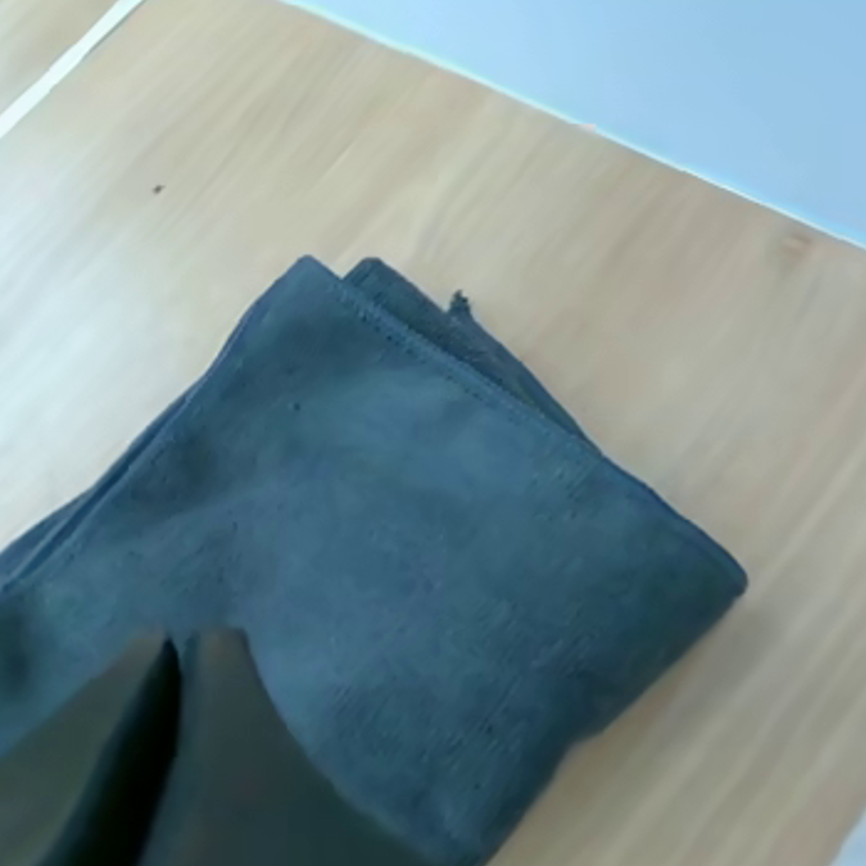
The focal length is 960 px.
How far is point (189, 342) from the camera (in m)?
0.387
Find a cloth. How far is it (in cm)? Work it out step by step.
Pixel: (454, 587)
Edge pixels: (124, 455), (511, 827)
Apparent size = sqrt((511 - 124)**2 + (827 - 455)**2) = 537 px
True size ~ 17.4 cm
Distance = focal length * true size / apparent size = 960 * 17.4 / 537 = 31.1 cm
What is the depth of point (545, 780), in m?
0.263
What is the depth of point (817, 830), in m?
0.258
